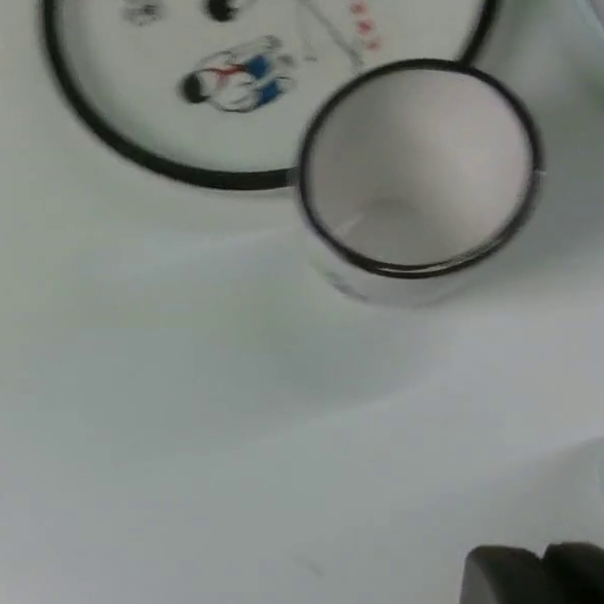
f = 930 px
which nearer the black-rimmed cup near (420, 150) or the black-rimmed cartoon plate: The black-rimmed cup.
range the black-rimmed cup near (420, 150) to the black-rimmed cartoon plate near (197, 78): 4.6 inches.
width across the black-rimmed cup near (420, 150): 3.3 inches.
